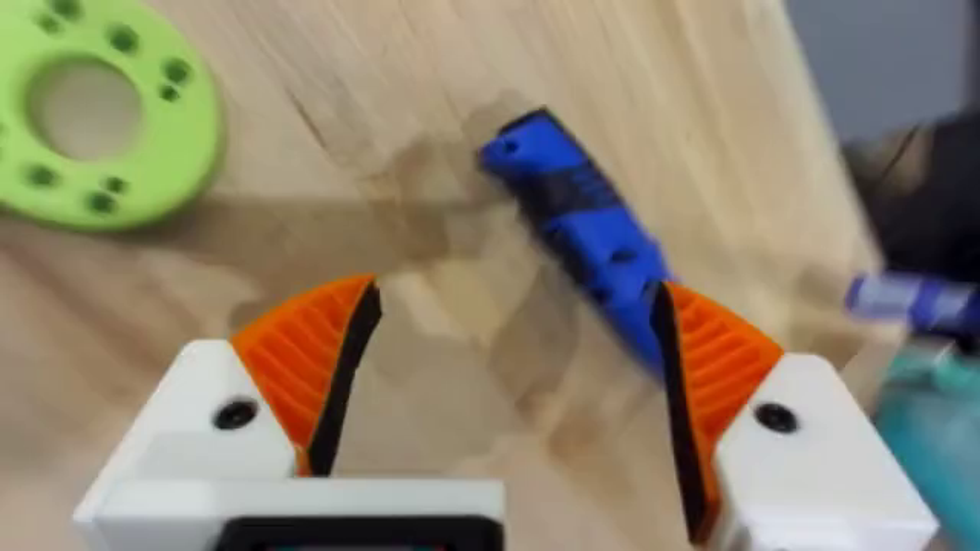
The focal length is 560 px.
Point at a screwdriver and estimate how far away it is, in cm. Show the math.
Pixel: (579, 230)
Opposite edges: (562, 264), (630, 209)
Size in the image = √((630 − 562)² + (264 − 209)²) = 87 px
True size ≈ 4.6 cm
Distance from the camera = focal length × true size / size in the image = 560 × 4.6 / 87 = 29.6 cm
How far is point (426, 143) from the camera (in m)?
0.286
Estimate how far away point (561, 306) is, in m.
0.326
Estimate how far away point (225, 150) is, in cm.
24.6
